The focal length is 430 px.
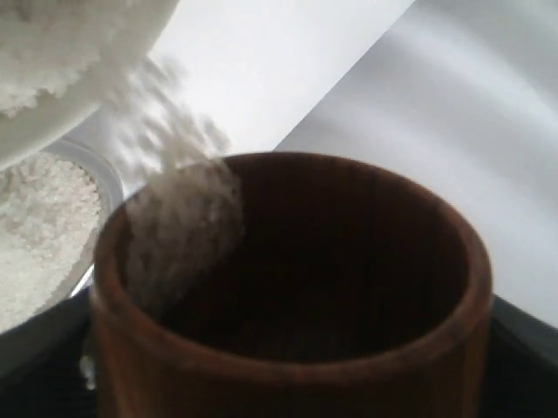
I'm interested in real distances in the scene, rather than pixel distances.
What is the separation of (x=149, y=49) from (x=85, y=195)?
0.311 feet

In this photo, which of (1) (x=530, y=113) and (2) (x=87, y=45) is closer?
(2) (x=87, y=45)

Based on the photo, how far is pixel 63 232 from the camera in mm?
206

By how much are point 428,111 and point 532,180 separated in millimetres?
169

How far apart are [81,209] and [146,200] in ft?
0.414

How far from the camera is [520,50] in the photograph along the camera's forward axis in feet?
2.053

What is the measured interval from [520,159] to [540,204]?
0.066 meters

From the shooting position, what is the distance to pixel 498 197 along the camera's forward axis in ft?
1.971

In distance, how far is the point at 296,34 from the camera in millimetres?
345

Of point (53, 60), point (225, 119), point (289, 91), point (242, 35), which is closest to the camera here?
point (53, 60)

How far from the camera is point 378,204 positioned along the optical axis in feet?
0.363

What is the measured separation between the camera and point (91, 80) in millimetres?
127

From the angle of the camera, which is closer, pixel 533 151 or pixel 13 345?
pixel 13 345

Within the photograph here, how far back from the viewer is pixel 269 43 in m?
0.318

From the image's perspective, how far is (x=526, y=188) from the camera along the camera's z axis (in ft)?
1.958

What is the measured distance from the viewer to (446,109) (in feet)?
2.059

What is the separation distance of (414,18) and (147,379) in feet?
2.254

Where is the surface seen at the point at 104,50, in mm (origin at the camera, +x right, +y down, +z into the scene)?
(-50, -41, 126)

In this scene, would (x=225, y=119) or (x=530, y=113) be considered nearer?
(x=225, y=119)

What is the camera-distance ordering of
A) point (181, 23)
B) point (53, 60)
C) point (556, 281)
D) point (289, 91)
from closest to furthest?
point (53, 60) → point (181, 23) → point (289, 91) → point (556, 281)

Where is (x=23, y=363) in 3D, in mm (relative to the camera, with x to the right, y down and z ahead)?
(-40, 27, 69)

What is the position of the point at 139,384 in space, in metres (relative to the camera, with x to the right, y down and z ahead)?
(-0.021, 0.029, 0.066)
